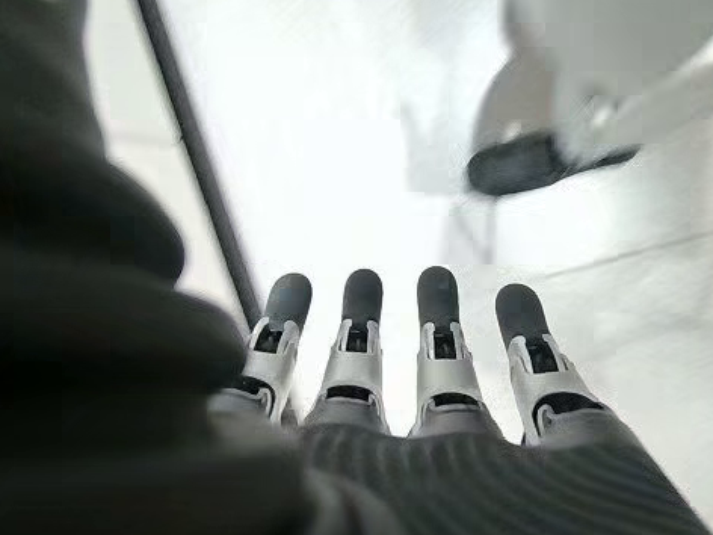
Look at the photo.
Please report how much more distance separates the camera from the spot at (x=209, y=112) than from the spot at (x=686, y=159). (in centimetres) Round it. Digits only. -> 11
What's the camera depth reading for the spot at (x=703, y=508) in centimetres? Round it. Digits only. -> 49
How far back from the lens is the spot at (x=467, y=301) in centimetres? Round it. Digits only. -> 56
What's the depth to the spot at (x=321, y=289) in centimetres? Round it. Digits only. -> 61
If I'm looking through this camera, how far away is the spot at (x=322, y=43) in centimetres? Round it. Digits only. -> 57
